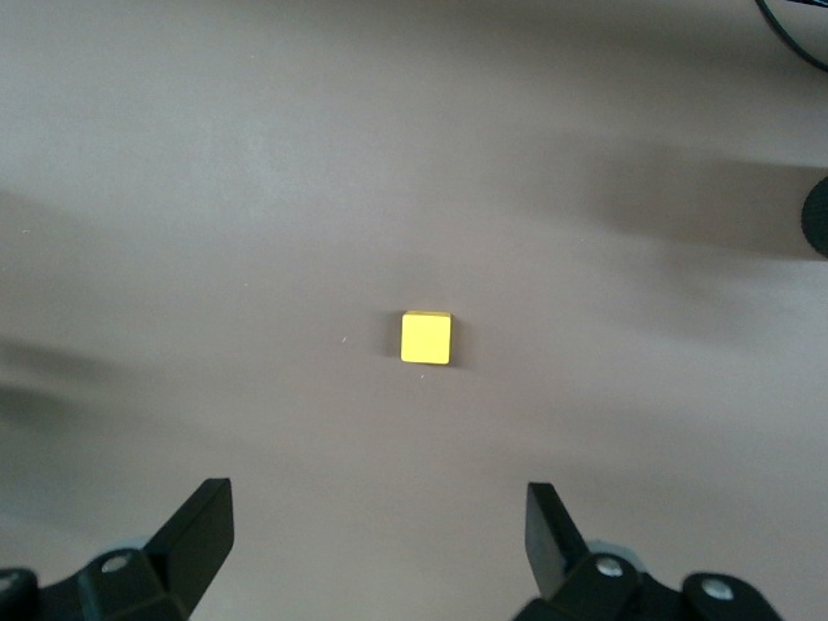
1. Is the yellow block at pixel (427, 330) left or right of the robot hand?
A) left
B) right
B
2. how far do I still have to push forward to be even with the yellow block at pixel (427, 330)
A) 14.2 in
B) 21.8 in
A
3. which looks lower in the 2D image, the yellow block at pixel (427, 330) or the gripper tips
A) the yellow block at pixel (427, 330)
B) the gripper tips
B
